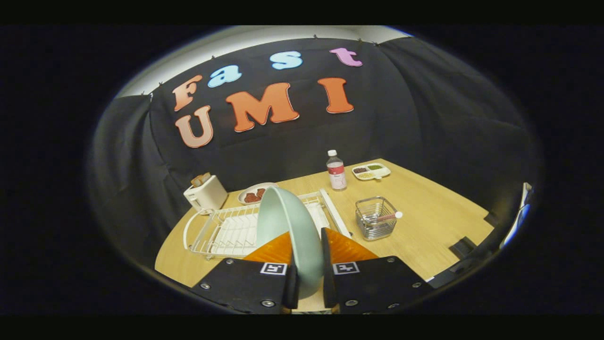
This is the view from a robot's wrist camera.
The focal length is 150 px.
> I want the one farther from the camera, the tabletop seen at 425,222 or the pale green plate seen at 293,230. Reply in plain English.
In this photo, of the tabletop seen at 425,222 and the pale green plate seen at 293,230, the more distant one is the tabletop.
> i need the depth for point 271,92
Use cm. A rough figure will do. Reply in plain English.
The camera is separated from point 271,92 by 64 centimeters.
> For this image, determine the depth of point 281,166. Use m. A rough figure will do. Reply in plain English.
From the lens, point 281,166 is about 0.80 meters away.
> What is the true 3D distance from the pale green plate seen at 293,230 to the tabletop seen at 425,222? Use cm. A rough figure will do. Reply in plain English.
Straight-line distance, the pale green plate seen at 293,230 to the tabletop seen at 425,222: 36 centimeters.
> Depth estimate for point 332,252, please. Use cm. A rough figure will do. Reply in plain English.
The range from the camera to point 332,252 is 10 centimeters.
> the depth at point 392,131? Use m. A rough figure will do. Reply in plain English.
Point 392,131 is at a depth of 0.74 meters.
